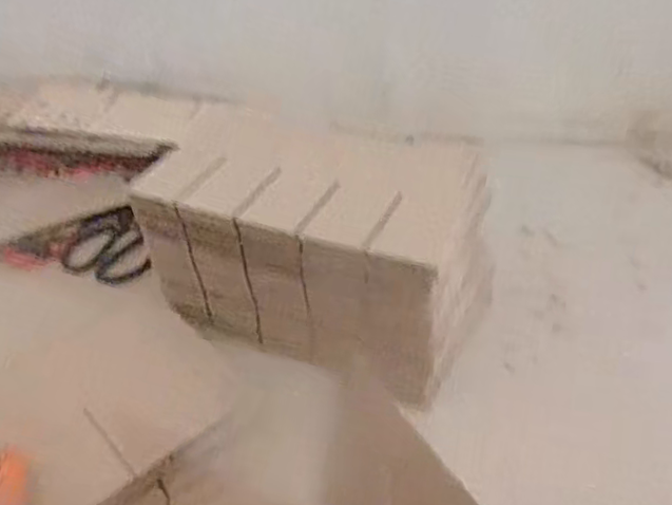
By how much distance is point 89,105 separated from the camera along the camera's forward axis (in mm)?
978

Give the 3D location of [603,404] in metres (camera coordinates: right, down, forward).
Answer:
(0.239, 0.135, 0.604)

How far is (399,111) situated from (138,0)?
0.409 metres

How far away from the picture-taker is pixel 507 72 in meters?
0.964

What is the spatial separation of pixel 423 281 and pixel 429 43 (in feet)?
1.832

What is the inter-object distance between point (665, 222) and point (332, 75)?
48.9 centimetres

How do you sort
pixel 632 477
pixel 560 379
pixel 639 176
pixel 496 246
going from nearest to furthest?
pixel 632 477
pixel 560 379
pixel 496 246
pixel 639 176

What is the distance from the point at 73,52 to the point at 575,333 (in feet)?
2.573

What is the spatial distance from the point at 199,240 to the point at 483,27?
56.1 cm

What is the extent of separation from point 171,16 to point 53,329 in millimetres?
509

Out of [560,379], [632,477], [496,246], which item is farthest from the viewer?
[496,246]

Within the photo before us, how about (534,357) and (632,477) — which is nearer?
(632,477)

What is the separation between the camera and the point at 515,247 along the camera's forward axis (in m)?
0.792

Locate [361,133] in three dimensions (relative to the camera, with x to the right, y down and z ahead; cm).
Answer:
(3.8, -17.7, 101.3)

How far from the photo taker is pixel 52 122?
3.127 feet

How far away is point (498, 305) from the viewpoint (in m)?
0.706

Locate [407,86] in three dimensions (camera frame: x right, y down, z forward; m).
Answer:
(0.105, -0.244, 0.996)

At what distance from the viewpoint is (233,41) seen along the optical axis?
96.3 cm

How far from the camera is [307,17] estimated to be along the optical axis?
95.6cm

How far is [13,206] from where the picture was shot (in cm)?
91.5

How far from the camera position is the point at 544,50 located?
3.116 feet

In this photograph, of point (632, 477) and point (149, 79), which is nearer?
point (632, 477)
